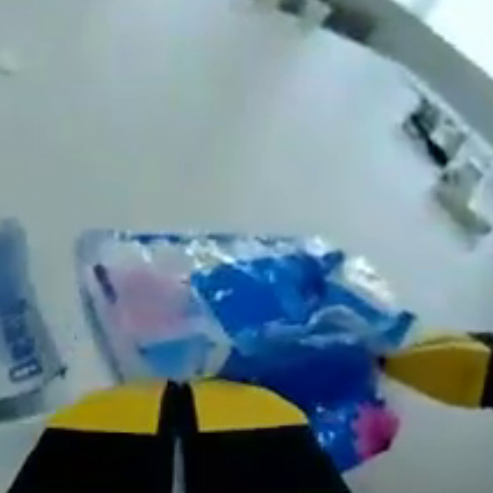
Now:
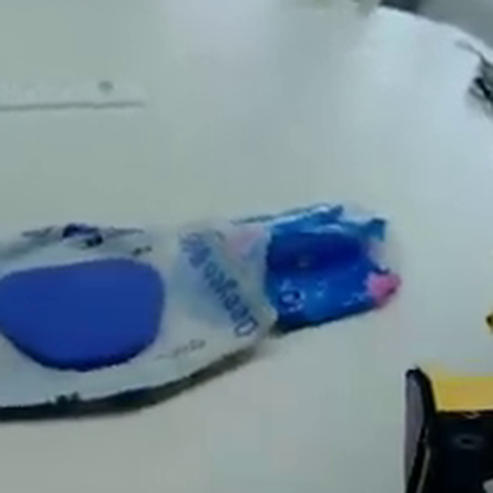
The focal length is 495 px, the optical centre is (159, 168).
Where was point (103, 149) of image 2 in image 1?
out of view
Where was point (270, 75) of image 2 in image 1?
[174, 69]
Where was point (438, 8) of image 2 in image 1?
[385, 41]
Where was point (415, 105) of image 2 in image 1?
[338, 129]
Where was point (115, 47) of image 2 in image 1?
[2, 11]
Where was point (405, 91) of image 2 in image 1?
[330, 113]
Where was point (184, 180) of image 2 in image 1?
[20, 165]
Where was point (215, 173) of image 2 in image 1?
[62, 163]
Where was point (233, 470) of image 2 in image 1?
out of view
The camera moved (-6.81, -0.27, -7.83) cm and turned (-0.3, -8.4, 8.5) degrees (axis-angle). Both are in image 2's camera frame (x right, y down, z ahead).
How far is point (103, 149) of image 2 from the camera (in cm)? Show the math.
In image 1: out of view, so can't triangulate
Depth by eye ≈ 43.2 cm
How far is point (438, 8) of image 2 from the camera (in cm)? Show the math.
In image 1: (385, 41)
Lens distortion: too large to triangulate
Depth by eye ≈ 216.6 cm
